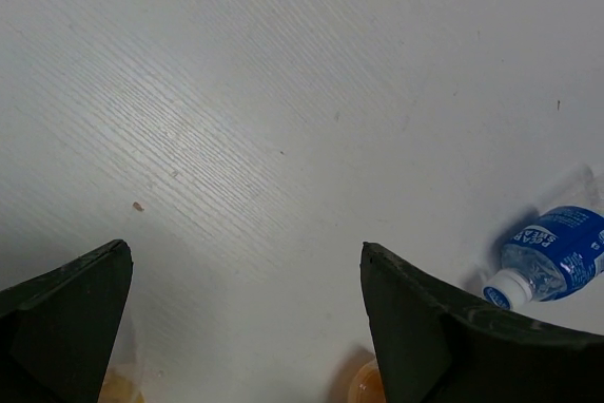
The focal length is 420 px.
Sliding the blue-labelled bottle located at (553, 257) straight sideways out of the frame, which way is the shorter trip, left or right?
right
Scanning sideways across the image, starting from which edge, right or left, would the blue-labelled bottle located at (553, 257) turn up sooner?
right
